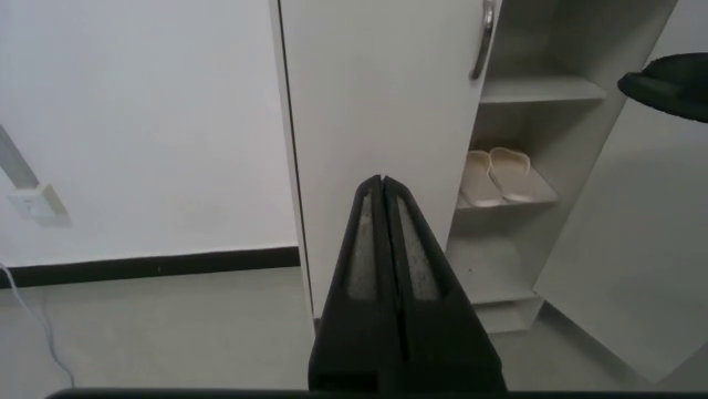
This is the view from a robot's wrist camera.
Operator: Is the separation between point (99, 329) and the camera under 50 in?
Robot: yes
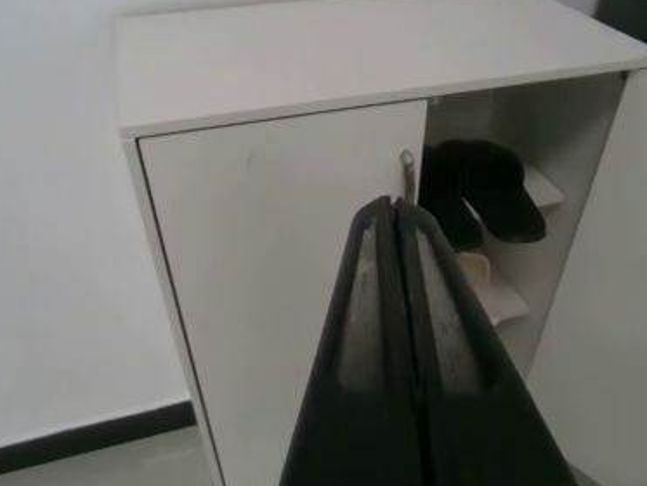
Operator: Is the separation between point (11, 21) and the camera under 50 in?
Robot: yes
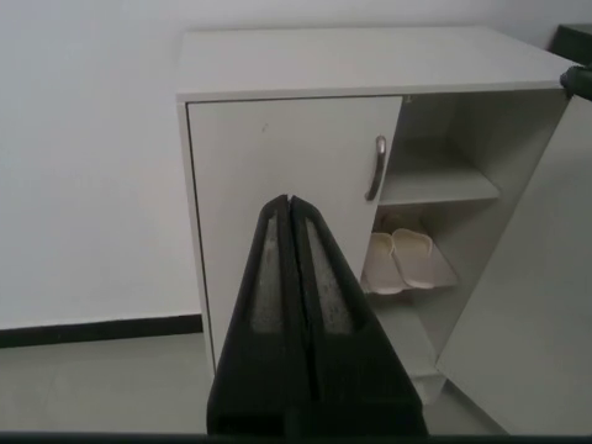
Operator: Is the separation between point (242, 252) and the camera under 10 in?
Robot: no
